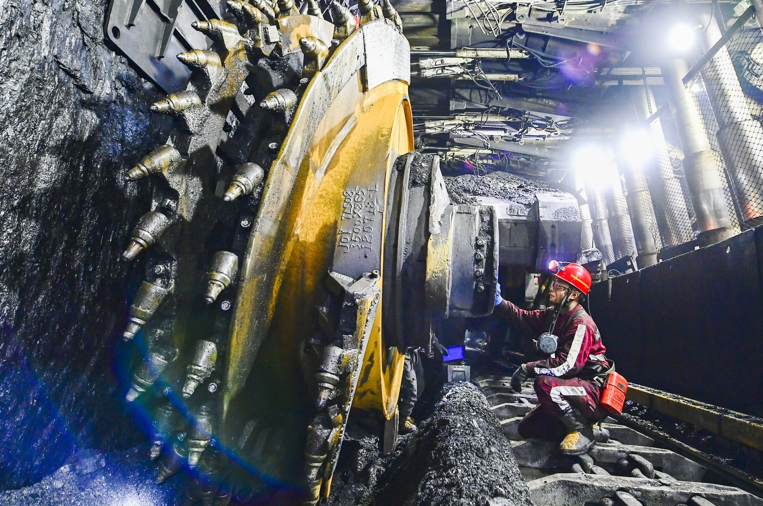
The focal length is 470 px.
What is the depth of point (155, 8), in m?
1.634
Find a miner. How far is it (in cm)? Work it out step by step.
Location: (564, 362)
Opposite edges: (554, 260), (570, 454)
Size in pixels = sqrt((570 - 554)^2 + (454 - 260)^2) = 195 px
Real size: about 123.4 cm
Depth = focal length * real size / size in pixels = 470 * 123.4 / 195 = 297.4 cm
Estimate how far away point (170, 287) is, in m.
1.426
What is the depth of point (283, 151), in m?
1.460
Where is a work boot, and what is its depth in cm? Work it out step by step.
Location: (577, 433)
Opposite edges: (575, 409), (577, 454)
Size in pixels = sqrt((577 - 575)^2 + (454 - 409)^2) = 45 px
Real size: about 25.4 cm
Depth = focal length * real size / size in pixels = 470 * 25.4 / 45 = 265.3 cm
